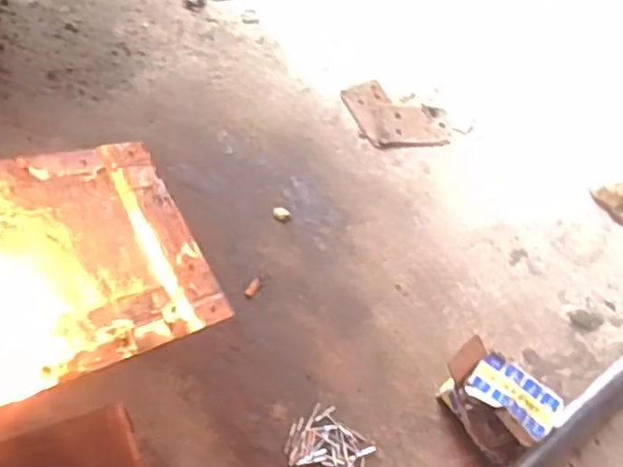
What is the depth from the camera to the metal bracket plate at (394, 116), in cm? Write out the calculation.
Edge pixels: (340, 93), (450, 142)
Physical size across the view ≈ 21.4 cm
Size in the image = sqrt((450 - 340)^2 + (142 - 93)^2) = 120 px
Focal length ≈ 640 px
Distance = focal length * physical size / size in the image = 640 * 21.4 / 120 = 114.1 cm
